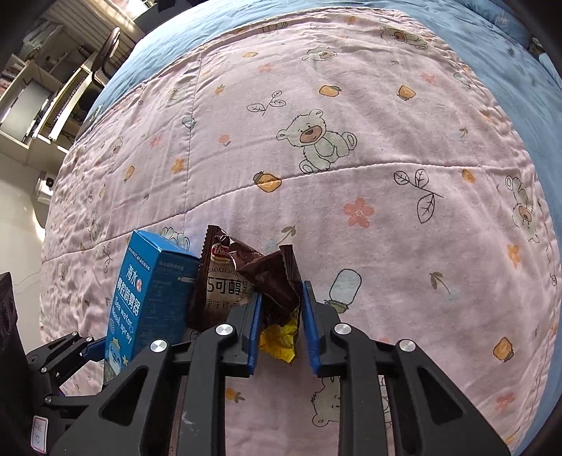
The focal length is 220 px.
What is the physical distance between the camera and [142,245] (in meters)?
0.118

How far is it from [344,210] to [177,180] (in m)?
0.153

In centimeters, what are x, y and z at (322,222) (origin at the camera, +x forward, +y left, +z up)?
(13.1, -2.6, 0.8)

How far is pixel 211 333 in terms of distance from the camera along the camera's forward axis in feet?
0.243

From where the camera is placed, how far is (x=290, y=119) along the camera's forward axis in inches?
6.22

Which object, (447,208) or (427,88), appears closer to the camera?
(447,208)

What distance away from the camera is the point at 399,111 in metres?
0.131

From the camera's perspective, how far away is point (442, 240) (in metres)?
0.104

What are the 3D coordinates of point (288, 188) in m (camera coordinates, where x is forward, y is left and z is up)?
(0.144, -0.006, 0.032)

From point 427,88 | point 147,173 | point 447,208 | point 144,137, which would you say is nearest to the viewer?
point 447,208

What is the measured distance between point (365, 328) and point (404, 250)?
51 mm

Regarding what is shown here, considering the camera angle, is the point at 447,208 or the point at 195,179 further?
the point at 195,179

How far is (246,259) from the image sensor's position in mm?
119

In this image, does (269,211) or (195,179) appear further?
(195,179)

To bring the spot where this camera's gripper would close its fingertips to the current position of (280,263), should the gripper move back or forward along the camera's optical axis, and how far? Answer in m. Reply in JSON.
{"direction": "back", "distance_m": 0.020}

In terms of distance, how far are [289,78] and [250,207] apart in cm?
14.0

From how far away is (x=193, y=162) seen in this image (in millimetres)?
184

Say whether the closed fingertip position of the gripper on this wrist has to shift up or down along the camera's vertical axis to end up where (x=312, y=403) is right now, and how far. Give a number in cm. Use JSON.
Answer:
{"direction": "down", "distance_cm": 6.8}

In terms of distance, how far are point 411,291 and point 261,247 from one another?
0.098m

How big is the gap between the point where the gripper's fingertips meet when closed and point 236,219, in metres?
0.062

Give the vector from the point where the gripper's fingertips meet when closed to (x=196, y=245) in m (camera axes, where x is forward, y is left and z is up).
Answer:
(0.032, 0.067, 0.029)

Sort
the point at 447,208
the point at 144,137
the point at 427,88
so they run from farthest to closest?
the point at 144,137 > the point at 427,88 > the point at 447,208

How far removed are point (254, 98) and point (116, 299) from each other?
21.4 cm

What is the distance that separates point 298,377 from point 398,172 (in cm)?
14.5

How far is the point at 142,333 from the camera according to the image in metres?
0.108

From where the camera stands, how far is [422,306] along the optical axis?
3.95 inches

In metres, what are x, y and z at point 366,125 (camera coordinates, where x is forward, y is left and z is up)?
(0.137, -0.065, 0.083)
